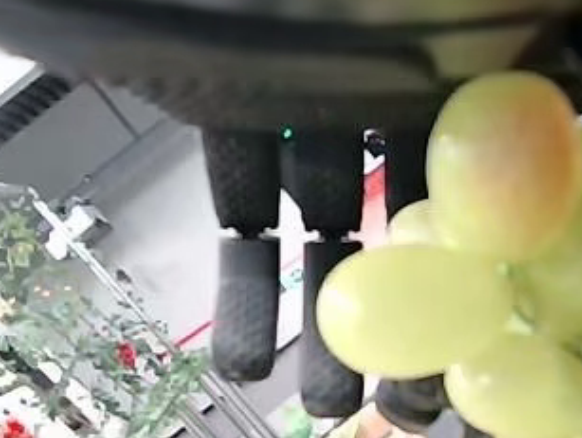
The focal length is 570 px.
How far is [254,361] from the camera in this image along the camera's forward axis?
0.450ft

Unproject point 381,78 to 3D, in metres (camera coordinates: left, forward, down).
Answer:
(-0.010, 0.066, -0.015)

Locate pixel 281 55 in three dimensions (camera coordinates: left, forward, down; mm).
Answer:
(1, 62, -16)

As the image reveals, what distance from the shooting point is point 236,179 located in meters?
0.13

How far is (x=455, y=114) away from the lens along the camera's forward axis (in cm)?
7.0

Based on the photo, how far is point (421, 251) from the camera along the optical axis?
0.08 m

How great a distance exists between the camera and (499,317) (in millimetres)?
82

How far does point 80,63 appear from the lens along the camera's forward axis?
0.07m

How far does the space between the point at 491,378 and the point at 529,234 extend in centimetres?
2.7

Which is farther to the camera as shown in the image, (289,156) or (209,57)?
(289,156)

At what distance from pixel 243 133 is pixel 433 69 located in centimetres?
6.7

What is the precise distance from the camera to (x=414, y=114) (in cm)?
7.7

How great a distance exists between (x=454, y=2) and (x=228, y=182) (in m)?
0.09

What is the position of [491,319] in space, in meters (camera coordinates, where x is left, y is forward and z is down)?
(-0.030, 0.081, 0.015)

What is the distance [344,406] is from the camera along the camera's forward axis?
0.13 metres

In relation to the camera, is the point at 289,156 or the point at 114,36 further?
the point at 289,156

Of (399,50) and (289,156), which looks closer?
(399,50)

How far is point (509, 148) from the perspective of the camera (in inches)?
2.64

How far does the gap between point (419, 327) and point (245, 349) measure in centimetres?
6.8
